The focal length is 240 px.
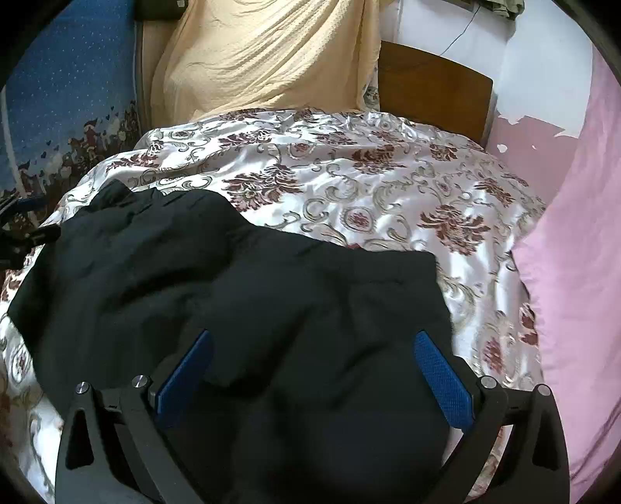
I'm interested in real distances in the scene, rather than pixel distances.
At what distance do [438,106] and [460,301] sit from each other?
4.388ft

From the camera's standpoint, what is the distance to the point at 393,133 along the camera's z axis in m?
0.915

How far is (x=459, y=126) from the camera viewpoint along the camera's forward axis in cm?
105.6

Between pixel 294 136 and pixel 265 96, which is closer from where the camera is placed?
pixel 294 136

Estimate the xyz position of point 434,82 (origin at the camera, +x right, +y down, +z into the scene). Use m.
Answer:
(0.706, -1.028, 0.940)

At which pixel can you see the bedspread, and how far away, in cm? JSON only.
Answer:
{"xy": [388, 185], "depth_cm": 47.2}

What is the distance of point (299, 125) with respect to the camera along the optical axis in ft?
2.596

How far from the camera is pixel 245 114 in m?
0.728

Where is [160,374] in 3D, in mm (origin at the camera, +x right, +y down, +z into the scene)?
(-55, 41, 68)

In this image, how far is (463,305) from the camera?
10.07 inches

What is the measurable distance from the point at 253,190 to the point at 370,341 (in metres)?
0.340

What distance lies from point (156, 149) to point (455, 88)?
1.492 meters

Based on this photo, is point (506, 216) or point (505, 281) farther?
point (506, 216)

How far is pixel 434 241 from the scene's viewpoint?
0.365 meters

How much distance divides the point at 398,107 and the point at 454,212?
1.032 meters

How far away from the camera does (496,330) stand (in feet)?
0.708

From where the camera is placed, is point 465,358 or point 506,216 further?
point 506,216

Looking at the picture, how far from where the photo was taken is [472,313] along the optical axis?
0.782 ft

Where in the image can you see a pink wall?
(581, 232)
